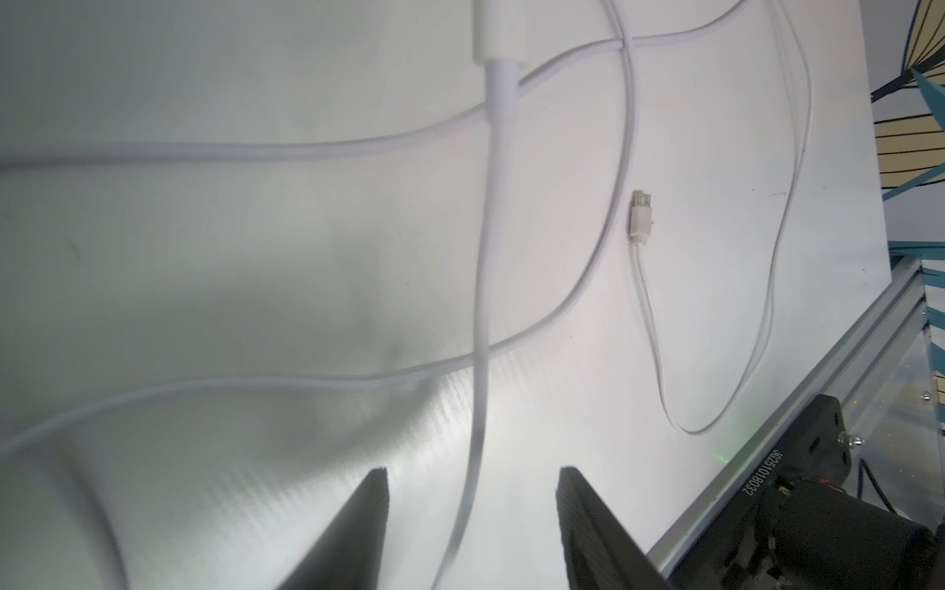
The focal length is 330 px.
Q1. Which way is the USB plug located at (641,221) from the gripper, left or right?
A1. right

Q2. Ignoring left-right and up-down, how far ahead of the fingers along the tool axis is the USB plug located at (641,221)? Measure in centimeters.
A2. 11.0 centimeters

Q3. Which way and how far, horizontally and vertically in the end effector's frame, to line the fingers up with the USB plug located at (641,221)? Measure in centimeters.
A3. 9.0 centimeters right and 4.1 centimeters up

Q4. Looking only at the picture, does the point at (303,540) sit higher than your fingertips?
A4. no

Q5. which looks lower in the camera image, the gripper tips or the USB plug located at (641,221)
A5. the gripper tips

